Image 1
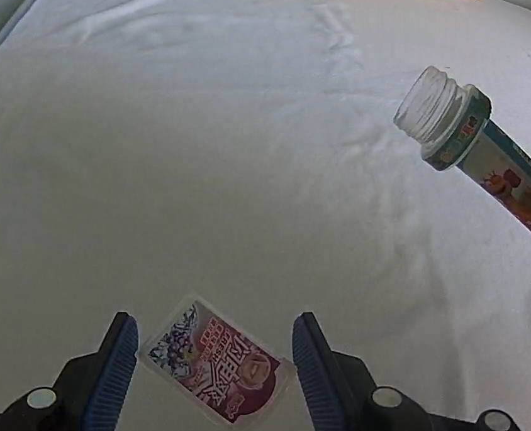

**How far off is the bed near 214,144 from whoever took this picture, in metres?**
0.263 m

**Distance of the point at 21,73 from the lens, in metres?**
0.307 m

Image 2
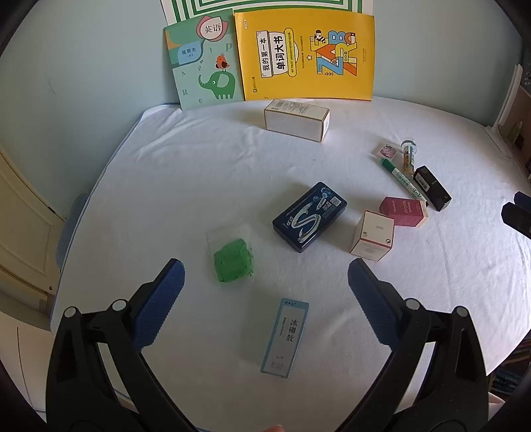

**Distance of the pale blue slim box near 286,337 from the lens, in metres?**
0.165 m

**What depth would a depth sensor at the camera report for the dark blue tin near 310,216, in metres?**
0.264 m

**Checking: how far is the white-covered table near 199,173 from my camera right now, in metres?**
0.340 m

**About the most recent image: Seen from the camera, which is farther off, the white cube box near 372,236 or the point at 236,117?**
The point at 236,117

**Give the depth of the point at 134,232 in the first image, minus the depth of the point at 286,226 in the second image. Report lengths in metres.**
-0.038 m

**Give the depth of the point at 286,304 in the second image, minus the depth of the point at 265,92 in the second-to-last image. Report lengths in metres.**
-0.110 m

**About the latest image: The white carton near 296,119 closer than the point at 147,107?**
Yes

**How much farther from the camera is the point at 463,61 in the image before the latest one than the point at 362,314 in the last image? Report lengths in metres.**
0.150 m

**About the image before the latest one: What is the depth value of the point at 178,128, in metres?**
0.270 m

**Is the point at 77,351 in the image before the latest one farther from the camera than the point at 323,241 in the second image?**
No

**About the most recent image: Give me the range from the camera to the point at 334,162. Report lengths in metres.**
0.328 m

